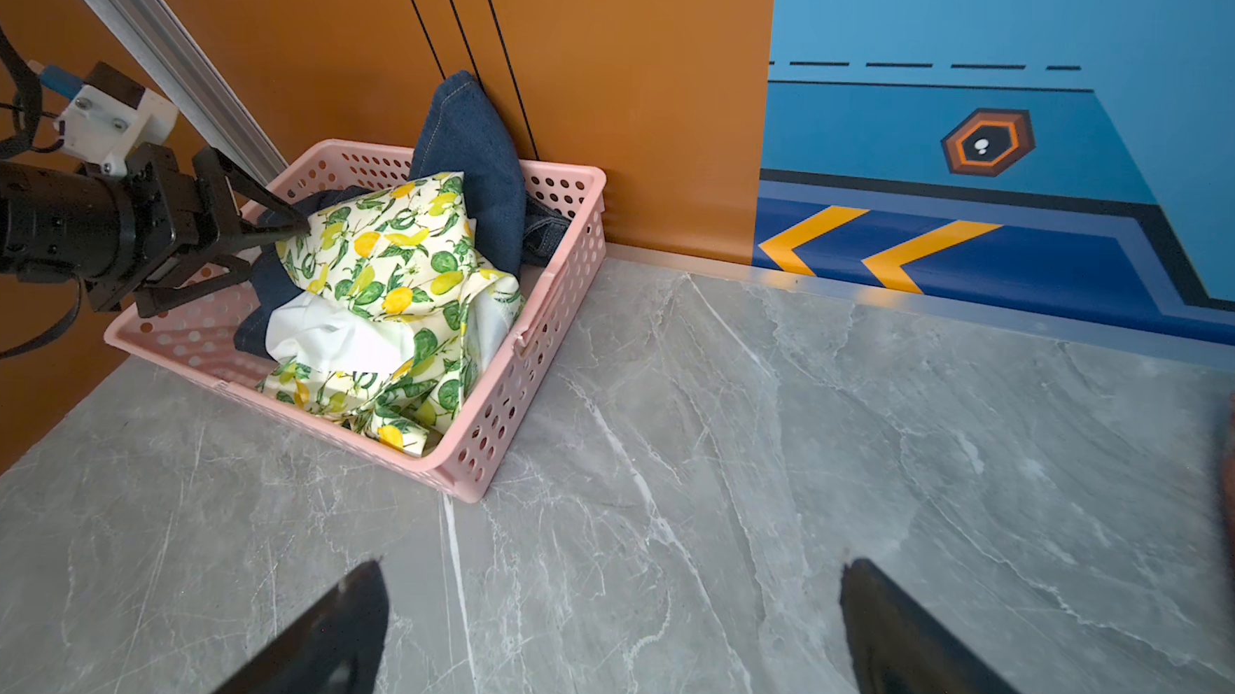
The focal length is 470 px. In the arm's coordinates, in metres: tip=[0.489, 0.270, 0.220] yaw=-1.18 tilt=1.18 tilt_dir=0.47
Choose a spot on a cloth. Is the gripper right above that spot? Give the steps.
Cloth: pixel (384, 256)
Going straight down, the gripper lands at: (675, 682)
Gap right in the picture ≈ -0.187 m
Gap up in the picture ≈ 0.236 m
Picture right, in the arm's axes = (cos(yaw), sin(yaw)) = (cos(-1.18), sin(-1.18)) = (0.381, -0.925)
Picture up, in the arm's axes = (-sin(yaw), cos(yaw)) = (0.925, 0.381)
Move = gap right · picture right + gap up · picture up = -0.187 · (0.381, -0.925) + 0.236 · (0.925, 0.381) = (0.147, 0.263) m
New position = tip + move = (0.489, 0.270) + (0.147, 0.263) = (0.636, 0.533) m
Length of the move = √(0.147² + 0.263²) = 0.301 m
Lined up (within 0.02 m)? 0.301 ≥ 0.02, so no
